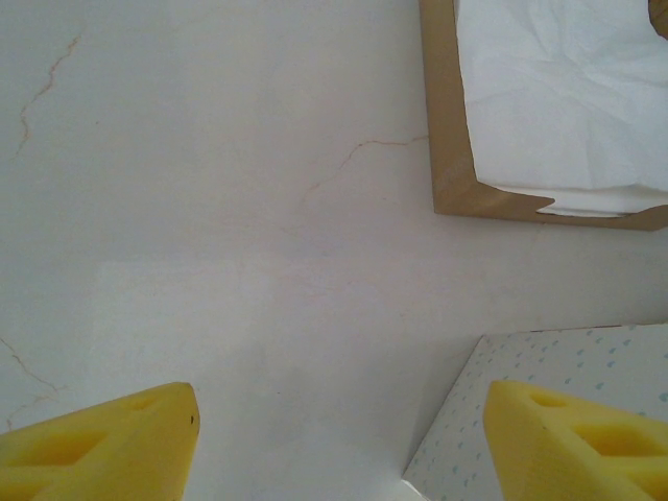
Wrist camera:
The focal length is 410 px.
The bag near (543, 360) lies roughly 15.4 cm from the fingertips.
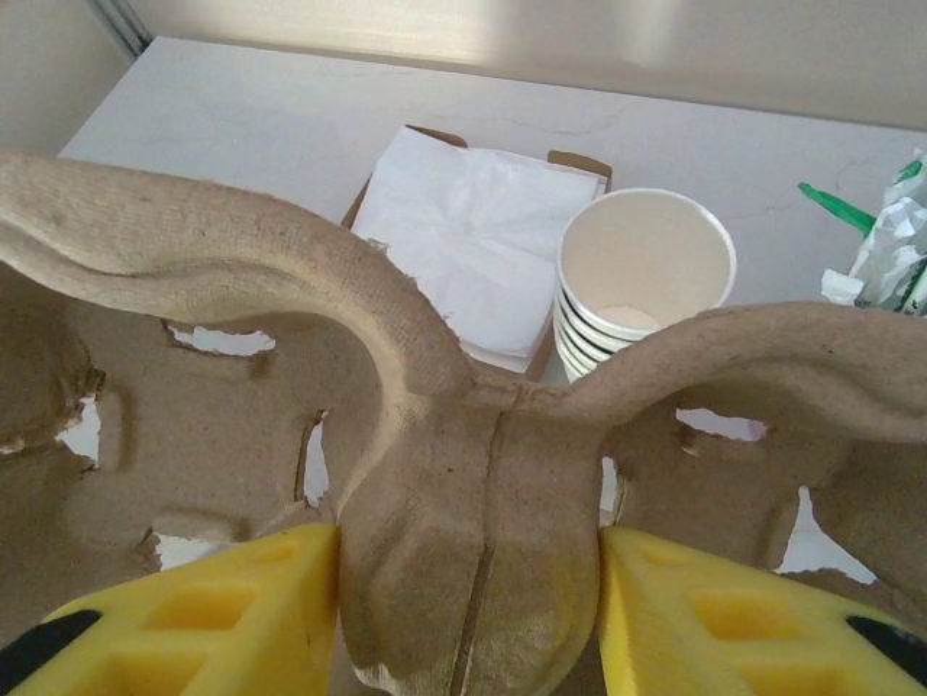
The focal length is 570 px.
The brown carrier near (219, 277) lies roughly 5.7 cm from the fingertips.
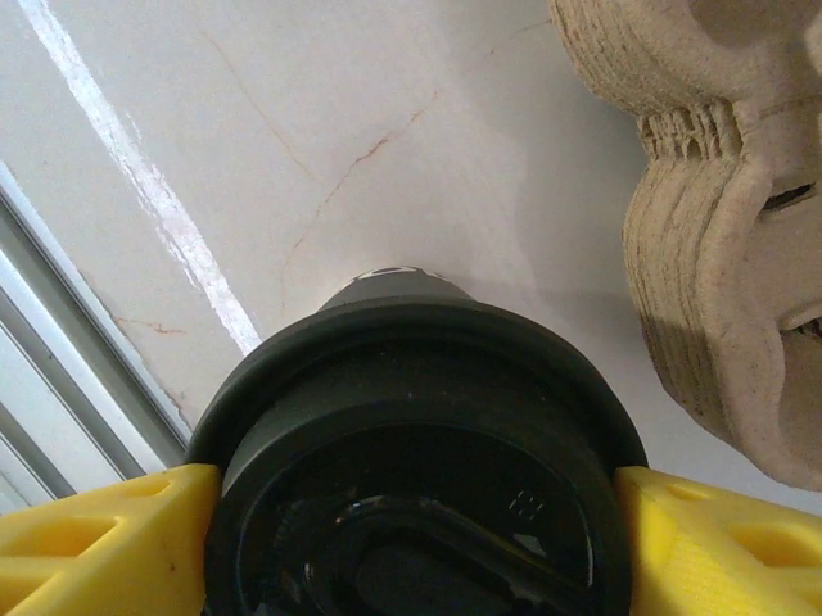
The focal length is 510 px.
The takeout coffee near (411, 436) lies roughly 2.3 cm from the fingertips.
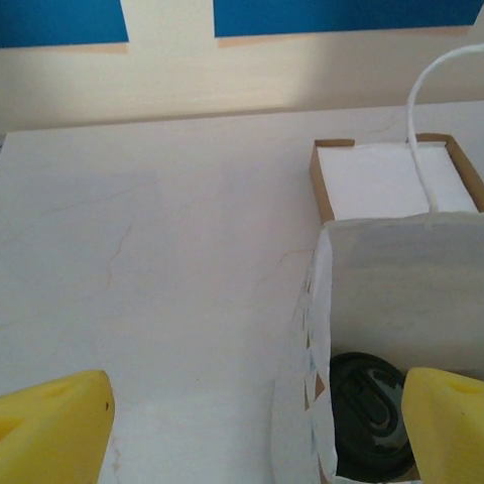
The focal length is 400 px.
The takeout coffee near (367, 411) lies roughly 22.0 cm from the fingertips.
